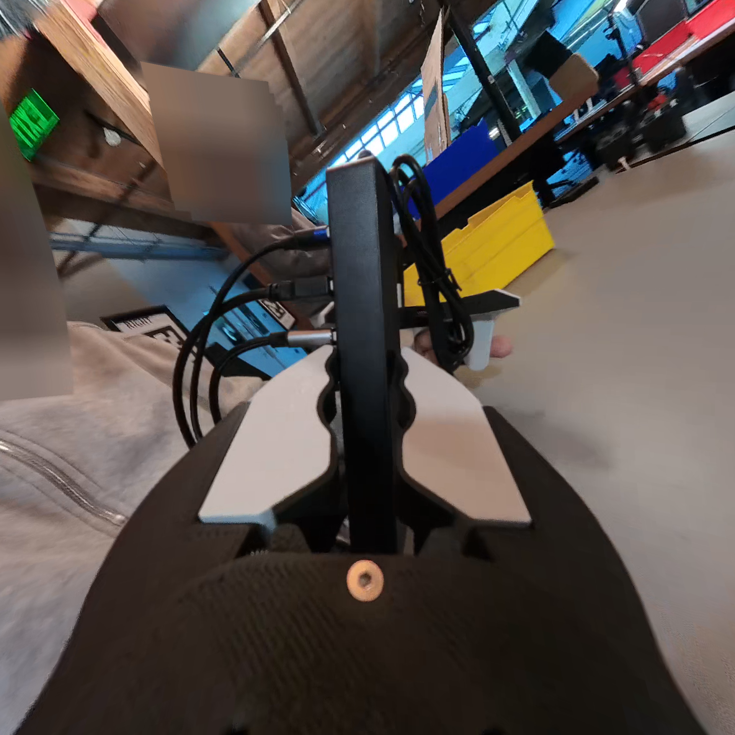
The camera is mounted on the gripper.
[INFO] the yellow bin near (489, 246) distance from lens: 459 mm
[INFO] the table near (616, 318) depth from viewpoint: 255 mm
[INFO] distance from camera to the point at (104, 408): 252 mm
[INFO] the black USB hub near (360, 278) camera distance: 118 mm
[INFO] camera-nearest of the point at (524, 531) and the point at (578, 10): The point at (524, 531)
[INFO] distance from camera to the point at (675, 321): 212 mm
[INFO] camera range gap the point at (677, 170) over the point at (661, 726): 370 mm
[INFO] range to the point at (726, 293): 202 mm
